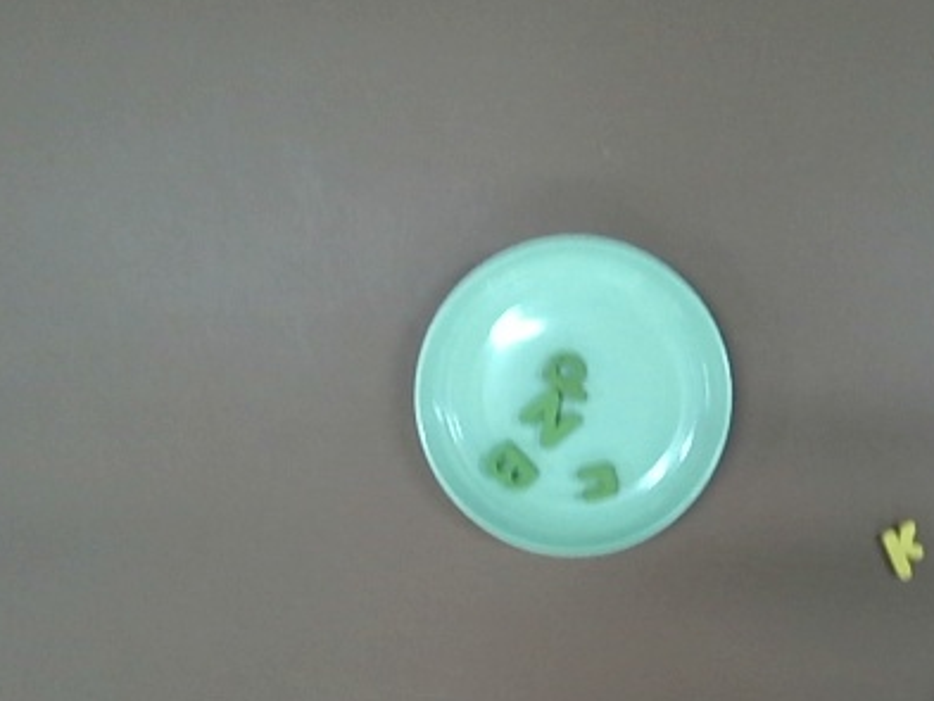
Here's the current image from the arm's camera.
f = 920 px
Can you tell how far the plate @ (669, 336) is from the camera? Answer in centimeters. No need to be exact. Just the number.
59
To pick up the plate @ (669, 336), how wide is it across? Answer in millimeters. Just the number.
201
